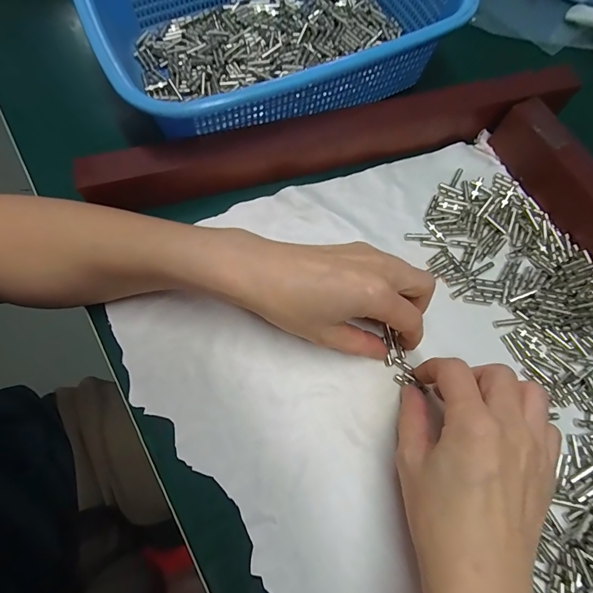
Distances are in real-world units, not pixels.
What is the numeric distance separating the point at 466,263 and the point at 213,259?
7.57 inches

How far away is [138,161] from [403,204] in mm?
206

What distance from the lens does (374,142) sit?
11.47 inches

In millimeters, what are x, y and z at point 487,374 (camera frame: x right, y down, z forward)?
(113, 46, 208)

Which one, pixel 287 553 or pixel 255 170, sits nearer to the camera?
pixel 287 553

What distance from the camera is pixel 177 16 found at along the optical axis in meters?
0.34

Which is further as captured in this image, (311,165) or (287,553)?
(311,165)

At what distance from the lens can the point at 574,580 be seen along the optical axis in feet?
0.66

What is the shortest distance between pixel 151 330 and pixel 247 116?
0.17m

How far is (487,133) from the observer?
0.31 meters

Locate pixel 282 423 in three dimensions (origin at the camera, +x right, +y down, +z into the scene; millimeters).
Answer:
(-9, 83, 230)

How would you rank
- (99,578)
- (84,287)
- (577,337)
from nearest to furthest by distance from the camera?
(84,287) → (577,337) → (99,578)

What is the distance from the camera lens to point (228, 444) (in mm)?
225

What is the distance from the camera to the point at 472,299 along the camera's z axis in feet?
0.86

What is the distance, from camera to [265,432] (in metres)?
0.23

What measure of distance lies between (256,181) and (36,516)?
0.30 m

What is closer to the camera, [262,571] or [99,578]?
[262,571]

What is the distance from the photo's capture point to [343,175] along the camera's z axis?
0.30 metres

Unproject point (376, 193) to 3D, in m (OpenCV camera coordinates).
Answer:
(0.067, -0.087, 0.295)

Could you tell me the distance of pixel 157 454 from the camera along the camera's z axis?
0.731 feet

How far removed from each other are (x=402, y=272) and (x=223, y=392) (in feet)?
0.46

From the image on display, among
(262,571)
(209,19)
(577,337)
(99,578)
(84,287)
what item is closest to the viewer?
(262,571)

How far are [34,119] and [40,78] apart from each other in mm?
73
